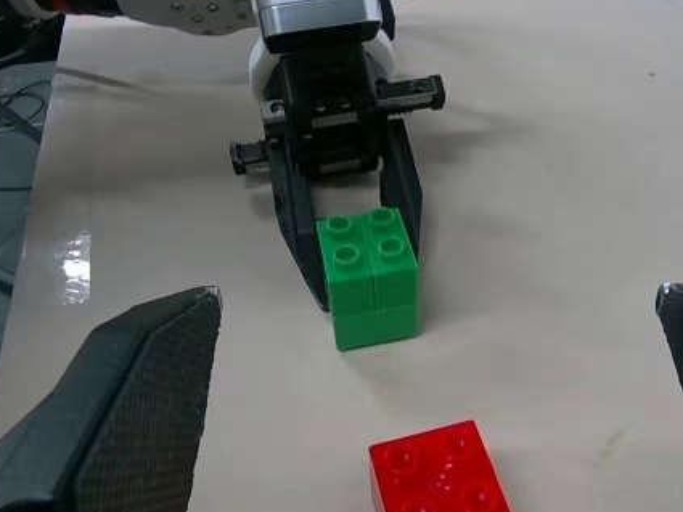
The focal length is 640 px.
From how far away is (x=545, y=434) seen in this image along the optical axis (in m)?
0.206

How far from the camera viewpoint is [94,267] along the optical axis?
0.889 ft

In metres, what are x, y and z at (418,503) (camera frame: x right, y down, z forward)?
(0.020, 0.063, 0.161)

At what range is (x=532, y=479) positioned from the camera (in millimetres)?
197

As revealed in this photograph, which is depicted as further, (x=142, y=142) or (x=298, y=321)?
(x=142, y=142)

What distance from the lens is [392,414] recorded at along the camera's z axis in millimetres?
217

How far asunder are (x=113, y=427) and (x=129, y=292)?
0.205 meters

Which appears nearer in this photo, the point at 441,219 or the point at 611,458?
the point at 611,458

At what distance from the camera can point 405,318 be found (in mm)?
227

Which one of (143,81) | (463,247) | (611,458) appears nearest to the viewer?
(611,458)

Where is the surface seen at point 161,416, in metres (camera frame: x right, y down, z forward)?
(-0.021, 0.019, 0.077)

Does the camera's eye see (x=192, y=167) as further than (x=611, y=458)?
Yes

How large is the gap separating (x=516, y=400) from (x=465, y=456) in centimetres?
5.2

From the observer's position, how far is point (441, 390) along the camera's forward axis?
0.221 meters

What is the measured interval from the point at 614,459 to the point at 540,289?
0.071 meters

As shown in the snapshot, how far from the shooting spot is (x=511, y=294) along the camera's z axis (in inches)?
9.66

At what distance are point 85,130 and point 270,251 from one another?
13.7cm

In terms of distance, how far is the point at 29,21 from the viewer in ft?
1.015

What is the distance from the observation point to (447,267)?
10.09 inches

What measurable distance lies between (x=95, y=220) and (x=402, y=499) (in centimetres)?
19.4

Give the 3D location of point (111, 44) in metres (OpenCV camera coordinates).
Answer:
(-0.140, -0.130, 0.391)

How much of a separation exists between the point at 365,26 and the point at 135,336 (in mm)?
181

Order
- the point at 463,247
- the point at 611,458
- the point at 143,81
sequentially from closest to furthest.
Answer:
the point at 611,458 < the point at 463,247 < the point at 143,81
